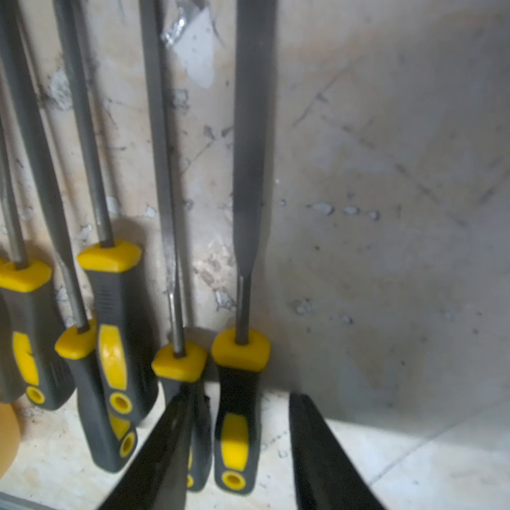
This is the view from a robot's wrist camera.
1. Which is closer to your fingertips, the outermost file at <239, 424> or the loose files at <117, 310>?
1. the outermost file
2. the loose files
1
